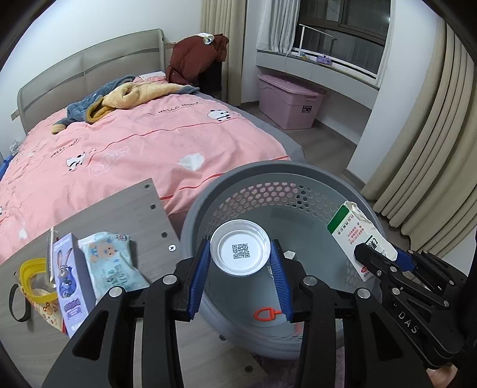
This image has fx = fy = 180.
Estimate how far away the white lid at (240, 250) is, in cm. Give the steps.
Real size ≈ 3.9 cm
Endpoints: (240, 219), (240, 276)
Size in the image = 276 - 219 = 57 px
Distance = focal length · real size / size in the image = 180 · 3.9 / 57 = 12.3 cm
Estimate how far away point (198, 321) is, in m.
0.15
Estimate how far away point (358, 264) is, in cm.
14.0
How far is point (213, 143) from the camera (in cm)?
48.4
